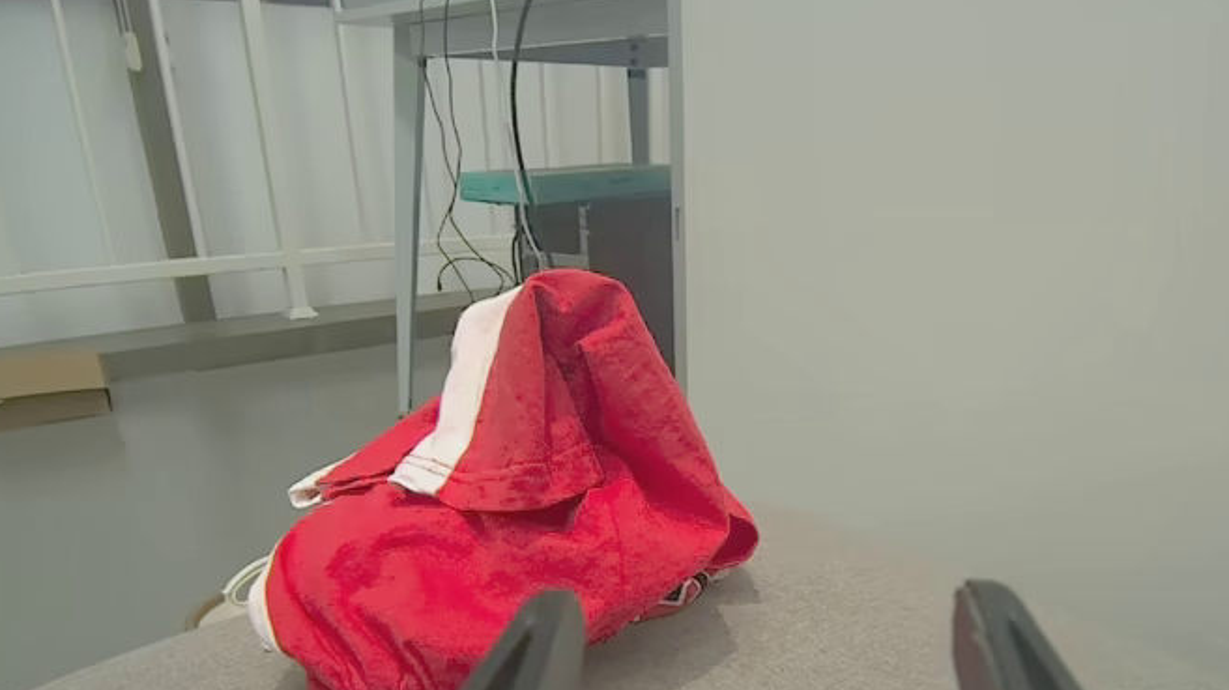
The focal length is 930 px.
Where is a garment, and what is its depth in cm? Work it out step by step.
Pixel: (494, 552)
Endpoints: (255, 631), (685, 398)
Size in pixels = sqrt((685 - 255)^2 + (631 - 398)^2) = 489 px
Physical size ≈ 19.1 cm
Distance = focal length * physical size / size in pixels = 930 * 19.1 / 489 = 36.3 cm
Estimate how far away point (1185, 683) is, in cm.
42.1
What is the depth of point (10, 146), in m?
1.690
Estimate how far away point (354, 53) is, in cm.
198.1
